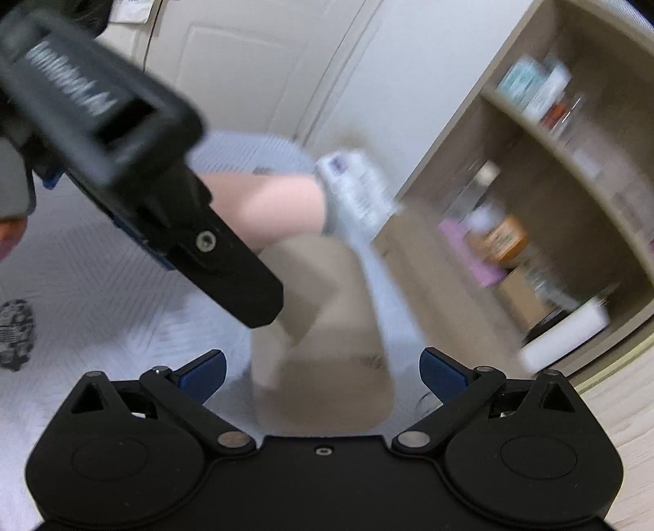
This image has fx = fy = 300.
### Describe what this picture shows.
A black gripper with blue-tipped jaws is in front of a beige rounded object on a pale textured surface, with another black gripper arm at the upper left and cluttered wooden shelves at the right.

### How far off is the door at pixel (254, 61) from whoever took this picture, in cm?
It's roughly 96.3 cm from the lens.

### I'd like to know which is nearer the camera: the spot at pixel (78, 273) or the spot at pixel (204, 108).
The spot at pixel (78, 273) is in front.

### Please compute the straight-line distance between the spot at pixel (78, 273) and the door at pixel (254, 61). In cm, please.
About 119.3 cm.

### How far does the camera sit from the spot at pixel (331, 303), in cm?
15.1 cm or so.

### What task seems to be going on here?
Grippers seem to be reaching in to handle the beige object on the pale surface.

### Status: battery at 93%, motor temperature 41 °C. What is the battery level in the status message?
The battery is at 93%.

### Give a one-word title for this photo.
Grippers

